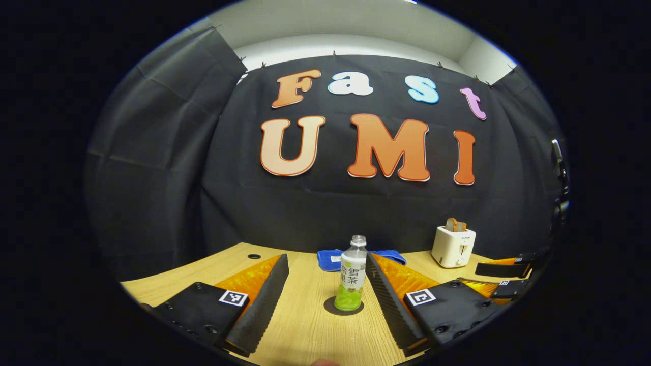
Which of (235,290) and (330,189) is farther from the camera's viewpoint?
(330,189)

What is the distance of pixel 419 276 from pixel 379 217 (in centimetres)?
53.5

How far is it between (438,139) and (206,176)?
3.707ft

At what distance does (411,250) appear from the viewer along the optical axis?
0.604 metres

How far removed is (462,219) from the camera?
528mm

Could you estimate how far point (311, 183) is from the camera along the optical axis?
0.624 meters

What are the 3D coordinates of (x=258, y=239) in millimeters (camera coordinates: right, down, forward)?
(-295, 269, 641)

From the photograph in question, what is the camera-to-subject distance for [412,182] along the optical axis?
22.91 inches

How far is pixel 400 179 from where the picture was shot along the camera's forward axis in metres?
0.585

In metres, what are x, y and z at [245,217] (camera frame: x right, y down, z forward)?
(-0.347, 0.161, 0.644)

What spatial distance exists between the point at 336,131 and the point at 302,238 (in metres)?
0.517

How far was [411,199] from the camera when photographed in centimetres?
58.4

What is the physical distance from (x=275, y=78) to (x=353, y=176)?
2.897ft

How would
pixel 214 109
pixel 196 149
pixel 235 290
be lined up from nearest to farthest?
1. pixel 235 290
2. pixel 196 149
3. pixel 214 109

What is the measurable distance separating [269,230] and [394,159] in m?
0.604

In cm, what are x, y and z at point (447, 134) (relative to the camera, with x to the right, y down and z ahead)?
(59.2, -27.7, 58.2)

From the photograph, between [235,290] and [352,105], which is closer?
[235,290]

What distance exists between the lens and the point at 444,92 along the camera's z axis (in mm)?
614

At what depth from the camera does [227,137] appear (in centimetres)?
69.3

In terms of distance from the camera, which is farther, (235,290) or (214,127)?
(214,127)

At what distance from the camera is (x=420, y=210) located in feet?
1.918

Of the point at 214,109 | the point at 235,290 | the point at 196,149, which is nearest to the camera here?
the point at 235,290

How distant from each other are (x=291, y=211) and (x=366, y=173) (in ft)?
1.100
